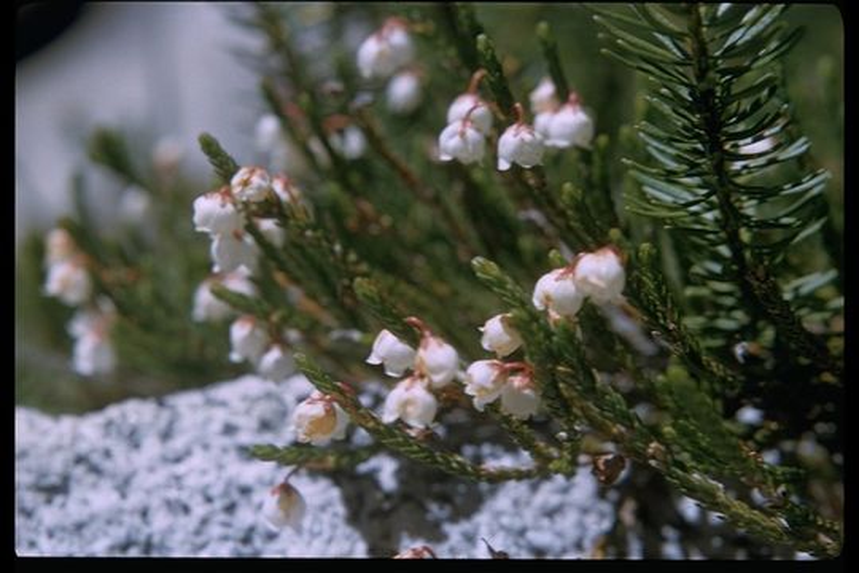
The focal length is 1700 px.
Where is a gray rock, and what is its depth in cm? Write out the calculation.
Pixel: (226, 491)
Opposite edges: (16, 467), (608, 519)
Apparent size = √((608 - 16)² + (519 - 467)²) = 594 px
Actual size ≈ 8.2 cm
Distance = focal length · actual size / apparent size = 1700 · 8.2 / 594 = 23.5 cm
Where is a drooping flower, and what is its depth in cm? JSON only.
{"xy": [519, 145], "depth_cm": 20.5}
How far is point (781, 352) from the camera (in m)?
0.220
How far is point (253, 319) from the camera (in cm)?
22.8
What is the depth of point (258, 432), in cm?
24.5
